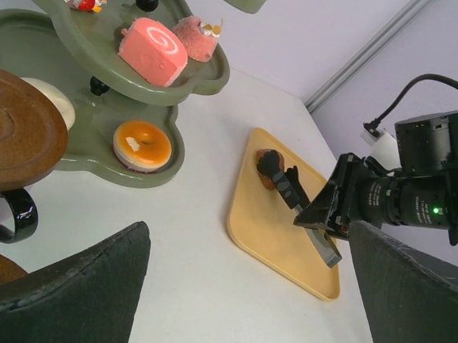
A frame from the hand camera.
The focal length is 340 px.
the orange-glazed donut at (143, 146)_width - 2.7 inches
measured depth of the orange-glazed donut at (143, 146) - 16.1 inches
